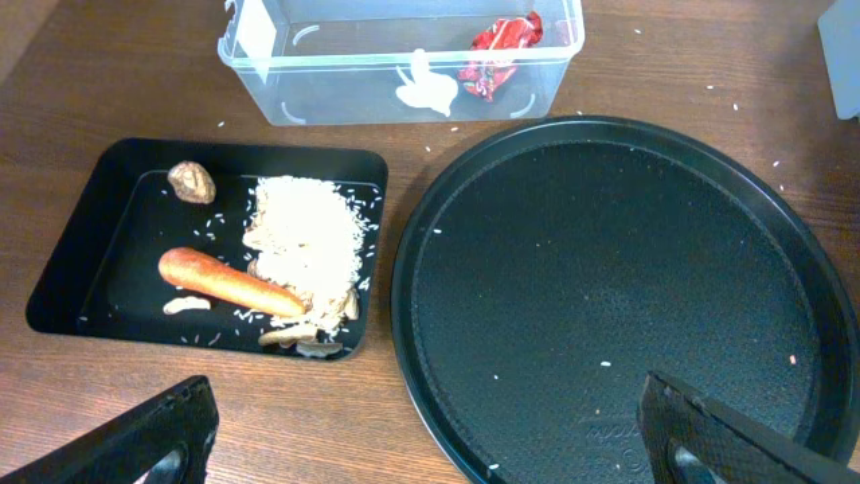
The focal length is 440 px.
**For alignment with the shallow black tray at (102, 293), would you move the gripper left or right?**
Left

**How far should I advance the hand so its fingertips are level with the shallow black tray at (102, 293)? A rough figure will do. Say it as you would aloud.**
Twenty-five centimetres

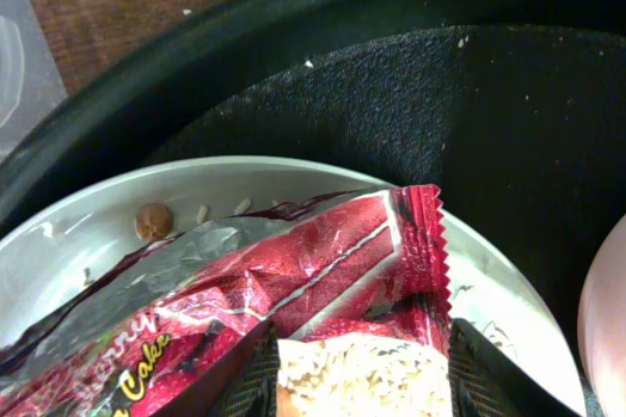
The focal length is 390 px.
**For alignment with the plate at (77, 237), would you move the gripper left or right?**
Left

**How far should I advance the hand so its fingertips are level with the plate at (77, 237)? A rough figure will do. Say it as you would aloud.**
Two centimetres

